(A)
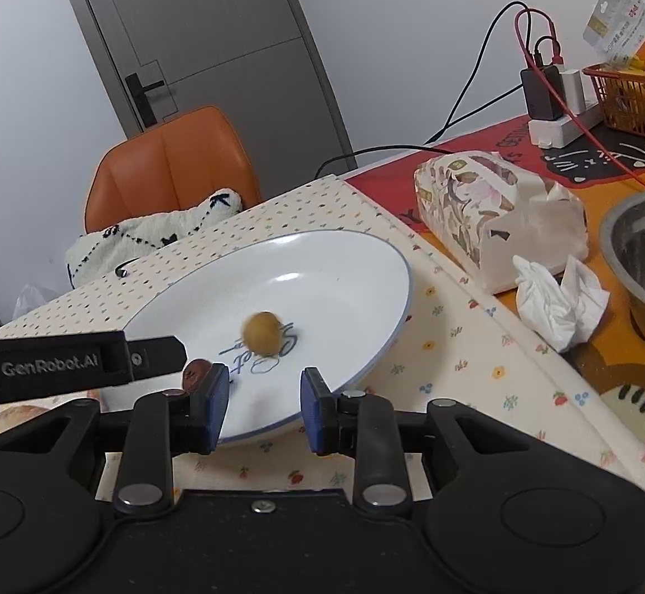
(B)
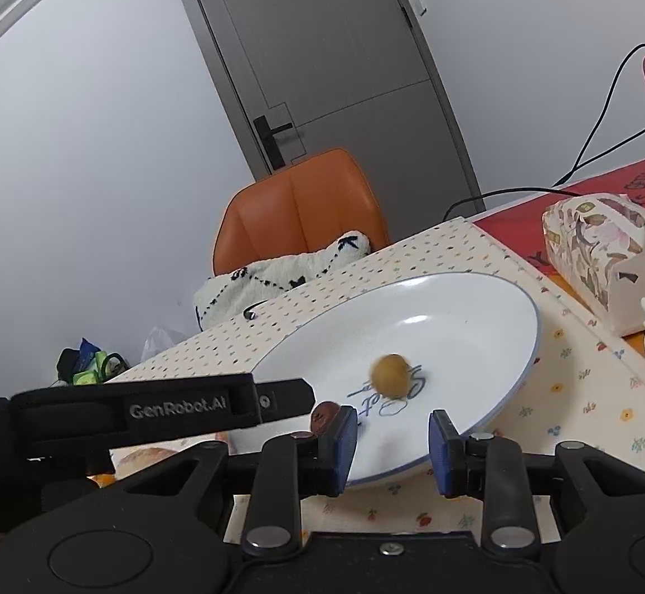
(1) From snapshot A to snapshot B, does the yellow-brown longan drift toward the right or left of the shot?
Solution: right
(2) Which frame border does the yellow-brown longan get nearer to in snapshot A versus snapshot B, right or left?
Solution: left
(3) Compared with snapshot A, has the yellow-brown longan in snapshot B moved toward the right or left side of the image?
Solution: right
